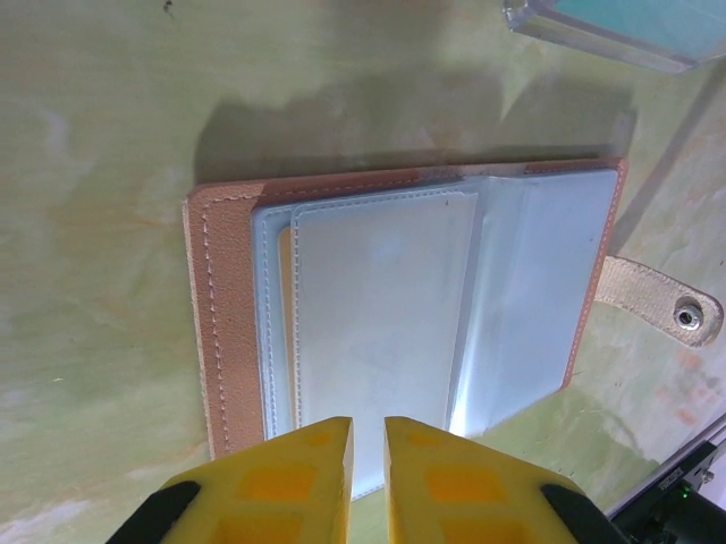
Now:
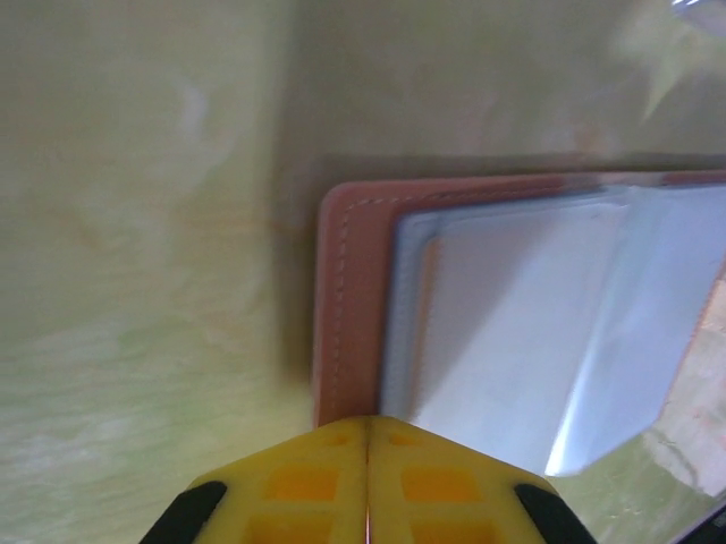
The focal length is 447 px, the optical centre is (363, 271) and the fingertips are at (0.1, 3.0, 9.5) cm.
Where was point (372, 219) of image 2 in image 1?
[230, 214]
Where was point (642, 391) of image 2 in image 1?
[543, 359]
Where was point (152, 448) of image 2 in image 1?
[54, 414]
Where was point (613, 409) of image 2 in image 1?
[513, 376]
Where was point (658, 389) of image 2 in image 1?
[559, 358]
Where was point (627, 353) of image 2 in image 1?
[517, 323]
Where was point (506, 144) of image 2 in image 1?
[361, 145]
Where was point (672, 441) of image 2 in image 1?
[595, 408]
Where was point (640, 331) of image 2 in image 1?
[527, 304]
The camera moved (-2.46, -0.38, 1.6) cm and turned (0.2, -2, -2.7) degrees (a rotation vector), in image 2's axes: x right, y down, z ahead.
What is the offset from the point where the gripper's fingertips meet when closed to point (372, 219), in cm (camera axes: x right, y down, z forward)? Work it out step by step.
Match in image 1: (230, 214)
Lens distortion: small
Without the rotation = (230, 214) rotated by (-0.2, 2, 2.7) degrees = (250, 210)
Parallax in x = 250 - 372 = -122 px
Pixels from centre = 250 - 363 = -113 px
Depth = (focal length · move right - pixels from centre · move ahead) / parallax = (447 · (-2.46) - (-113) · 1.6) / (-122) = (-1099.62 - (-180.8)) / (-122) = -918.82 / (-122) = 7.5 cm
Right of the camera = (x - centre x) · depth / focal length = (372 - 363) · 7.5 / 447 = 0.2 cm
Down from the camera = (y - centre y) · depth / focal length = (219 - 271) · 7.5 / 447 = -0.9 cm
Offset = (right, down, depth) - fingertips = (0.2, -0.9, 7.5) - (0.1, 3.0, 9.5) = (0.1, -3.9, -2.0) cm
Between the fingers? no
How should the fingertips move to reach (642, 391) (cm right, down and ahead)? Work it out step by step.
Match in image 1: (543, 359)
Lens distortion: small
Without the rotation = (543, 359) rotated by (-0.2, 2, 2.7) degrees = (557, 371)
Parallax in x = 557 - 642 = -85 px
Pixels from centre = 557 - 363 = 194 px
Depth = (focal length · move right - pixels from centre · move ahead) / parallax = (447 · (-2.46) - 194 · 1.6) / (-85) = (-1099.62 - 310.4) / (-85) = -1410.02 / (-85) = 16.6 cm
Right of the camera = (x - centre x) · depth / focal length = (642 - 363) · 16.6 / 447 = 10.4 cm
Down from the camera = (y - centre y) · depth / focal length = (391 - 271) · 16.6 / 447 = 4.5 cm
Offset = (right, down, depth) - fingertips = (10.4, 4.5, 16.6) - (0.1, 3.0, 9.5) = (10.3, 1.5, 7.1) cm
Between the fingers? no
